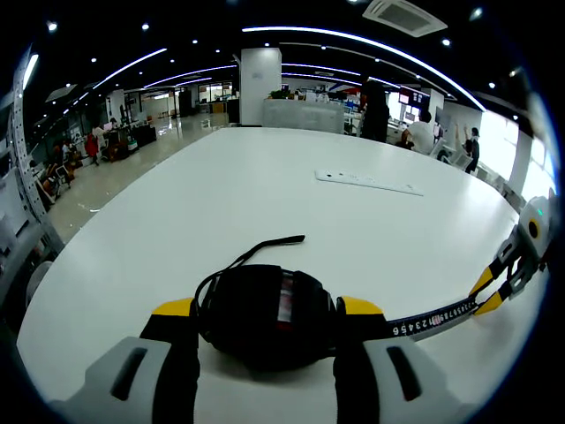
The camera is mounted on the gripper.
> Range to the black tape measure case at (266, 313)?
0.08 m
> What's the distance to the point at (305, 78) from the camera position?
4.94 m
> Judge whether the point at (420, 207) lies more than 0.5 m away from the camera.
no
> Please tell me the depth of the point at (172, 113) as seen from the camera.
4.85 m
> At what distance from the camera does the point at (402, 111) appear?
3.99 m
